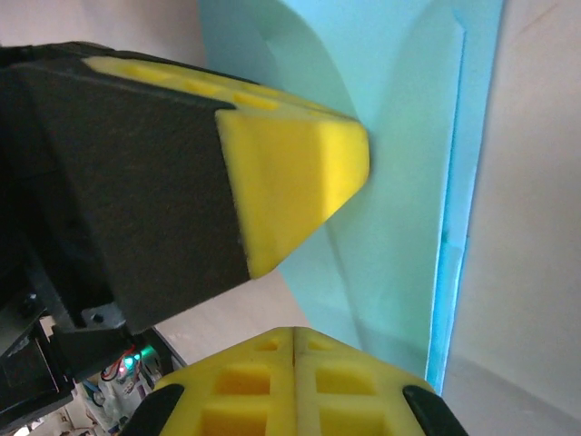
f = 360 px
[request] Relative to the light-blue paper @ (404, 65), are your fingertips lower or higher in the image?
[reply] lower
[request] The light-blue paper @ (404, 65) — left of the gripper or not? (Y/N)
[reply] N
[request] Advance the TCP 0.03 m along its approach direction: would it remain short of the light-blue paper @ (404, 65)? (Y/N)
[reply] N
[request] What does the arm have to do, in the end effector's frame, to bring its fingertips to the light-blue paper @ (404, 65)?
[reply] right 0.024 m, up 0.067 m and forward 0.015 m
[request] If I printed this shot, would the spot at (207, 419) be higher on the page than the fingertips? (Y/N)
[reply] N
